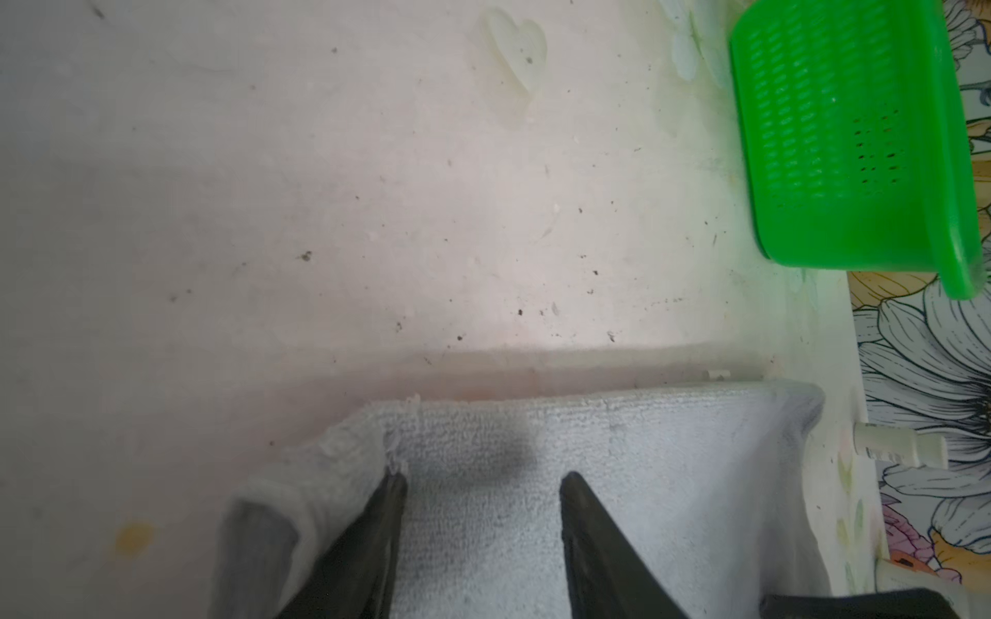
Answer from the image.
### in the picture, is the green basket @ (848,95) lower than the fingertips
No

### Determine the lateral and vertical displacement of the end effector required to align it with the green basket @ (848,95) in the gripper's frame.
9.2in to the right / 3.8in up

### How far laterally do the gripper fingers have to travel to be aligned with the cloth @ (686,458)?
3.9in to the right

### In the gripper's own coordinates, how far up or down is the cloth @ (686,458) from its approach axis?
2.0in down

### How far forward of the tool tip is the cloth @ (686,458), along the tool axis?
About 2.1in

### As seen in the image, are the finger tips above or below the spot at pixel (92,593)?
Above

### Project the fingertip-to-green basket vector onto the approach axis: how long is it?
About 7.3in

